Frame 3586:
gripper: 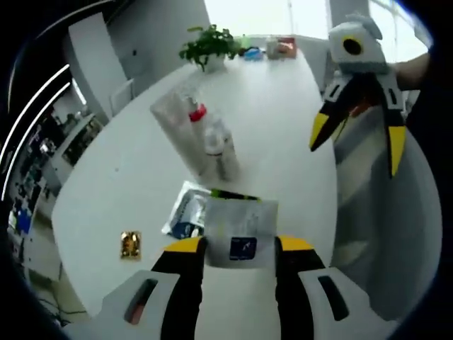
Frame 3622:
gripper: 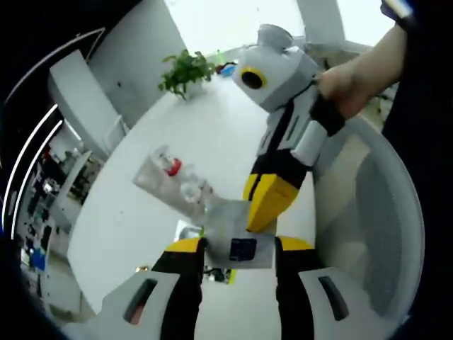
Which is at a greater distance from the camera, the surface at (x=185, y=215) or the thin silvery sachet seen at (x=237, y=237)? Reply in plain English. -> Comparing the thin silvery sachet seen at (x=237, y=237) and the surface at (x=185, y=215), the more distant object is the surface at (x=185, y=215).
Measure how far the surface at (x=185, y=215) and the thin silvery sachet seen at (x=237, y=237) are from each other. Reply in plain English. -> Measured in 3D, the distance from the surface at (x=185, y=215) to the thin silvery sachet seen at (x=237, y=237) is 0.218 m.
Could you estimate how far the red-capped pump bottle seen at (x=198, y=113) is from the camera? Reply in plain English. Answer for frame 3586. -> The red-capped pump bottle seen at (x=198, y=113) has a depth from the camera of 0.236 m.
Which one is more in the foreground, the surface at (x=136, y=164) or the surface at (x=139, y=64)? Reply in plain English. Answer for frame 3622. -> Between the surface at (x=139, y=64) and the surface at (x=136, y=164), the nearer to the camera turns out to be the surface at (x=136, y=164).
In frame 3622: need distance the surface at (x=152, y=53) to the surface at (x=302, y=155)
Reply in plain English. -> The vector from the surface at (x=152, y=53) to the surface at (x=302, y=155) has a length of 2.919 m.
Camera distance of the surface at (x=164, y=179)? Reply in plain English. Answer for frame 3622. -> From the lens, the surface at (x=164, y=179) is about 0.254 m away.
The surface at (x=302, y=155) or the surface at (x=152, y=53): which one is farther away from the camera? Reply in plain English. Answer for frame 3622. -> Of the surface at (x=302, y=155) and the surface at (x=152, y=53), the one farther from the camera is the surface at (x=152, y=53).
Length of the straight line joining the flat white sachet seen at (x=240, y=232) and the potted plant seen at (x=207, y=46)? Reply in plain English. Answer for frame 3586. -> The Euclidean distance from the flat white sachet seen at (x=240, y=232) to the potted plant seen at (x=207, y=46) measures 0.934 m.
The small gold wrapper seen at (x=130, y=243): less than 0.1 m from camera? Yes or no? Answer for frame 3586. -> No.
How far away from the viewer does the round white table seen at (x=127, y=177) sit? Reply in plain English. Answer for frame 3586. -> The round white table seen at (x=127, y=177) appears at a camera distance of 0.366 m.
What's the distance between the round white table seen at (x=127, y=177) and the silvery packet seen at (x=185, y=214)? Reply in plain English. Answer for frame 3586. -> Measured point to point, the round white table seen at (x=127, y=177) and the silvery packet seen at (x=185, y=214) are 0.246 m apart.
